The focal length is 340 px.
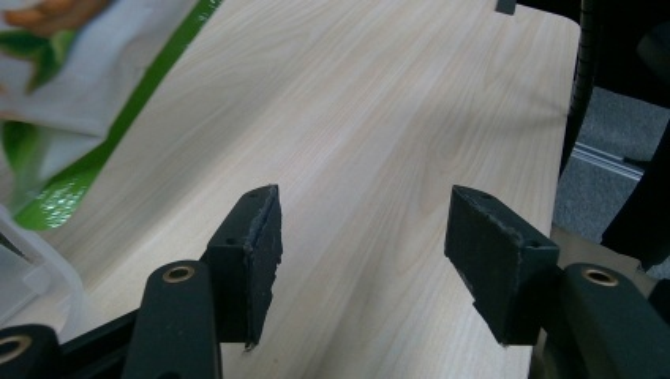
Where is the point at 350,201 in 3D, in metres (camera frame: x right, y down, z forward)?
(0.009, 0.007, 0.204)

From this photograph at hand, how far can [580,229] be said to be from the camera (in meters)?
0.990

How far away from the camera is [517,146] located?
9.65 inches

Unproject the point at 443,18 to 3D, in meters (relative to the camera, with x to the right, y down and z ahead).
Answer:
(0.116, -0.184, 0.365)

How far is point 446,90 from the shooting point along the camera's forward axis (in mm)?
281

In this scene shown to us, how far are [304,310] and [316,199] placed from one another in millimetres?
66

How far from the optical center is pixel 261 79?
0.894ft

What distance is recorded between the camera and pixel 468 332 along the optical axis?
0.160 m

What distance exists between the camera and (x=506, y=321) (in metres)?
0.075

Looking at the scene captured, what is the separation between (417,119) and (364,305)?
0.149m

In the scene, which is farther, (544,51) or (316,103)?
(544,51)

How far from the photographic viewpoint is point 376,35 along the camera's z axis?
33.0 centimetres

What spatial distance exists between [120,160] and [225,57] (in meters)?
0.128

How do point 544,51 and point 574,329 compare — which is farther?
point 544,51

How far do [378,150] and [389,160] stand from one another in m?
0.011

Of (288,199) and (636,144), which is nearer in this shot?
(288,199)

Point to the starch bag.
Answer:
(95, 87)

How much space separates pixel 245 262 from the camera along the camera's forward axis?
0.231ft
